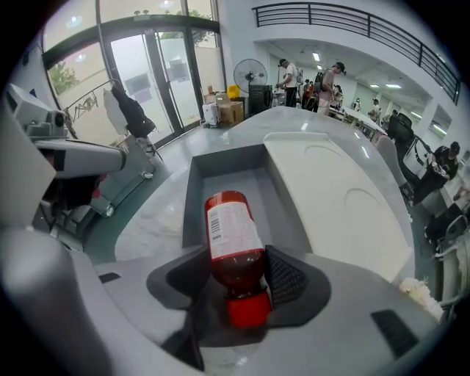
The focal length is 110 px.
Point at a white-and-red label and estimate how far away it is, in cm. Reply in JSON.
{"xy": [232, 230], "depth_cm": 7.6}
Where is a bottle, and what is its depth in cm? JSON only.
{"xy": [236, 246], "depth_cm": 6.9}
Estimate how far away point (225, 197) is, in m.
0.095
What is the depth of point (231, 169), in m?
0.216
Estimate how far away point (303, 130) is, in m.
0.381
